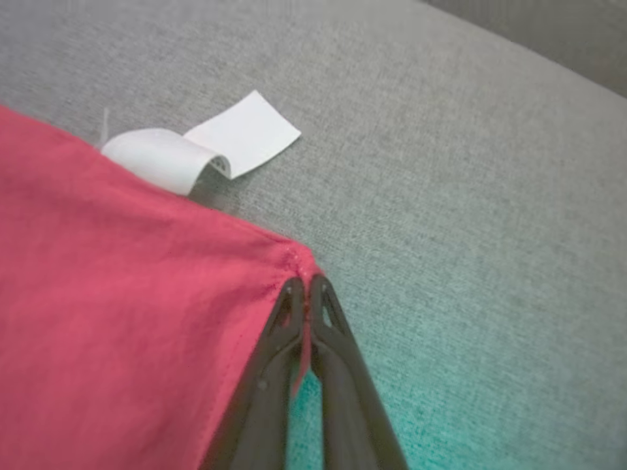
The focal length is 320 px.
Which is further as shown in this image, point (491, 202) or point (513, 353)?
point (491, 202)

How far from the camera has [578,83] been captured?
0.148 m

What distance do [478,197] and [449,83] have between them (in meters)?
0.055

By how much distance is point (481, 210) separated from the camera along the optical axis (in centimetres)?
12.0

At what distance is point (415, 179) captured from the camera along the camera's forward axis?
0.398ft

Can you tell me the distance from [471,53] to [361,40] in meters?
0.050

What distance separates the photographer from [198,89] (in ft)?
0.410

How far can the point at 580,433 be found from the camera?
94 millimetres

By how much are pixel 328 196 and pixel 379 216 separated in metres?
0.019

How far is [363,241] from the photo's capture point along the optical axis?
0.359 feet

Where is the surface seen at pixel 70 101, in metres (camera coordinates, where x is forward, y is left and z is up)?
(0.117, 0.089, 0.049)

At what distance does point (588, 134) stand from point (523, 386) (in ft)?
0.365

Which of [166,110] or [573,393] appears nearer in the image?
[573,393]

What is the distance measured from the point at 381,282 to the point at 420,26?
12.4 cm

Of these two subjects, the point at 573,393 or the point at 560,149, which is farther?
the point at 560,149

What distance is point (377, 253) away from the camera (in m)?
0.109

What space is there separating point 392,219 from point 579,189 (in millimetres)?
79

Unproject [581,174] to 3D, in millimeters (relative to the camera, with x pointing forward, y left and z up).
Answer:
(131, -107, 24)

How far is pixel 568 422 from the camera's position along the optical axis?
3.72 inches

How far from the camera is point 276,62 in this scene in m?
0.135

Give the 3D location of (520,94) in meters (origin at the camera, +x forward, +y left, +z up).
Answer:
(0.145, -0.090, 0.061)
